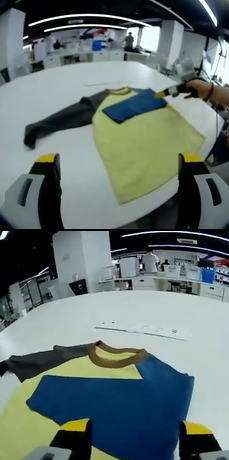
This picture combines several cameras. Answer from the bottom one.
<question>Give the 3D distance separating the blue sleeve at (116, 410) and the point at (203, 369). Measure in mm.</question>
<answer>The distance is about 177 mm.</answer>
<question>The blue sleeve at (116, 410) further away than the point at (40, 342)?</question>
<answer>nope</answer>
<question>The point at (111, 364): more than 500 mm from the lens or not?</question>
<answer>nope</answer>
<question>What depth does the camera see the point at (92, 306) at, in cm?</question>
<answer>Approximately 69.5 cm.</answer>
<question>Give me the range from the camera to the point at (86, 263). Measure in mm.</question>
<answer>Approximately 2262 mm.</answer>
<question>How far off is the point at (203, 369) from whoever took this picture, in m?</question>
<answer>Somewhere near 0.197 m.</answer>
